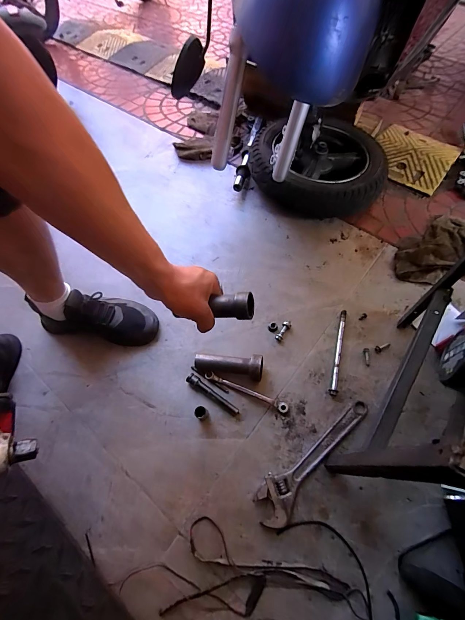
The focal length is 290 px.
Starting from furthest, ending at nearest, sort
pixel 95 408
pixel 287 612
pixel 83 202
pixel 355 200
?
pixel 355 200, pixel 95 408, pixel 287 612, pixel 83 202

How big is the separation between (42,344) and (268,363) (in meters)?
0.535

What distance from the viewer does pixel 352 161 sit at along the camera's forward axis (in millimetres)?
844

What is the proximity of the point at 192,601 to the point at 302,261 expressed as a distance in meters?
0.706

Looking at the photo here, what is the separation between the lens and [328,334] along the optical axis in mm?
663

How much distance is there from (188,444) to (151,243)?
0.424 metres

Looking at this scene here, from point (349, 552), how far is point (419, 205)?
2.850 ft

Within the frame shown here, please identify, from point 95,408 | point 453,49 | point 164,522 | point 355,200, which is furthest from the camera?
point 453,49

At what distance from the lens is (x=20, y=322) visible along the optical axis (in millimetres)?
734

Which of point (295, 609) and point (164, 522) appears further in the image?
point (164, 522)

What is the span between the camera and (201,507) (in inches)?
21.11

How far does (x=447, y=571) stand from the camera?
1.524 feet

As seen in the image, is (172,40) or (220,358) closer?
(220,358)

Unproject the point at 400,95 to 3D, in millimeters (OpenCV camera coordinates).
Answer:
(674, -861, 1171)

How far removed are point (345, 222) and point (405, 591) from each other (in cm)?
76.3

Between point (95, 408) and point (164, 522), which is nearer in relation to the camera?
point (164, 522)

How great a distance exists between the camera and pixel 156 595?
0.483m

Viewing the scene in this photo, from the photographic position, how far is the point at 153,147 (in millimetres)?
987

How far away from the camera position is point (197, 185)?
905 millimetres

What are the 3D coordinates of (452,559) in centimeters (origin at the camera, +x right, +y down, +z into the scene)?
(36.3, 41.1, 48.2)

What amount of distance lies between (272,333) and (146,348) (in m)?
0.292

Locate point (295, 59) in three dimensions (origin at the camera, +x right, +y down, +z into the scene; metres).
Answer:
(0.127, -0.506, 0.589)

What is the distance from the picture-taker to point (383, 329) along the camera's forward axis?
0.659m
